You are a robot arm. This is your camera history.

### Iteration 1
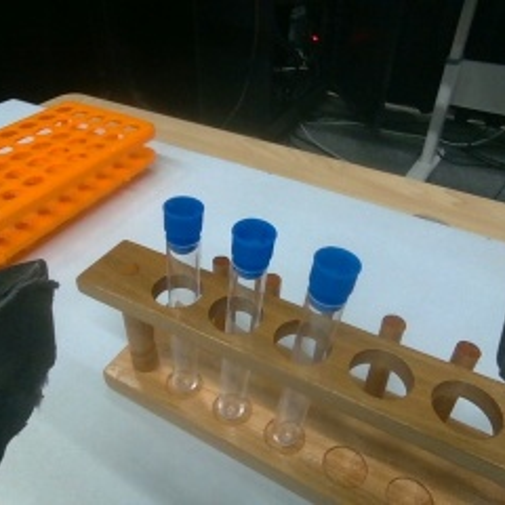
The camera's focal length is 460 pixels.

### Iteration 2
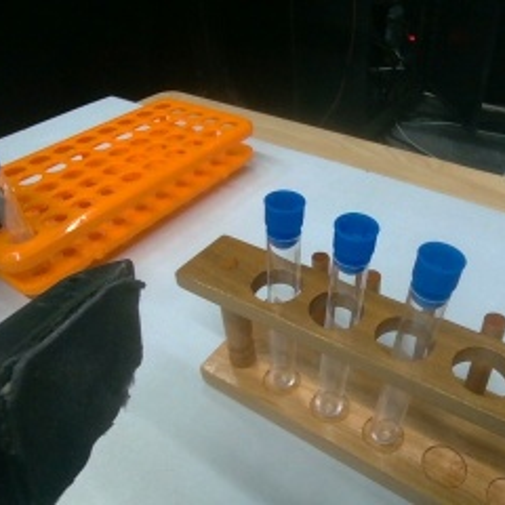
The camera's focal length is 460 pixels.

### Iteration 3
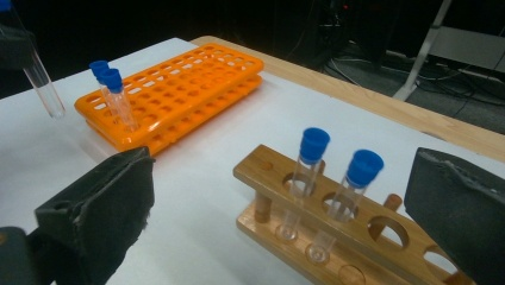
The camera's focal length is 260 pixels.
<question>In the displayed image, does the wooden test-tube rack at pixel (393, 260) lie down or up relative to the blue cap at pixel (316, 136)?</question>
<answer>down</answer>
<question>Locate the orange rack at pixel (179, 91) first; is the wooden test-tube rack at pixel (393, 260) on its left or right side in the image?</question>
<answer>right</answer>
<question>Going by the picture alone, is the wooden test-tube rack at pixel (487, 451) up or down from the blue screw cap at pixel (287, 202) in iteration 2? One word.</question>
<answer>down</answer>
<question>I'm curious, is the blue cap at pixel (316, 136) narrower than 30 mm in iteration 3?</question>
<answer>yes</answer>
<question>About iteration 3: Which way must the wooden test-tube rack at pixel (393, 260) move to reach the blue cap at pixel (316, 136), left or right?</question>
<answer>left</answer>
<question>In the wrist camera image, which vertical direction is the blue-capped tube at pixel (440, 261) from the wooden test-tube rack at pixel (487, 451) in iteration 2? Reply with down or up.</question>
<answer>up</answer>
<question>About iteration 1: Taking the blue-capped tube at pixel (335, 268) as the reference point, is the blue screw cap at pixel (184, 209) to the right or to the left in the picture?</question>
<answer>left</answer>
